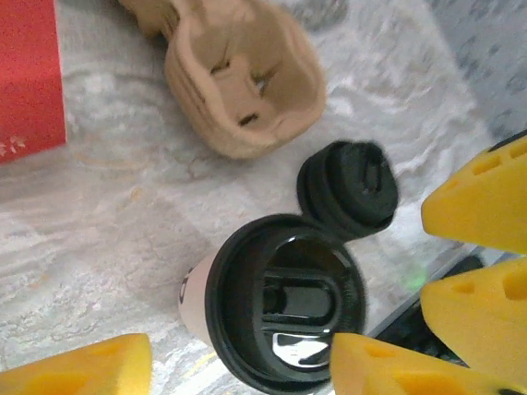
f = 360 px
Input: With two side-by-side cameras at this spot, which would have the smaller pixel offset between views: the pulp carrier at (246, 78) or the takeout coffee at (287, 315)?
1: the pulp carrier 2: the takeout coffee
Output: 1
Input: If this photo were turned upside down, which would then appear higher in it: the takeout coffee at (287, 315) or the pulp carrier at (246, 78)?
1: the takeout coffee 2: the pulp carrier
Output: 1
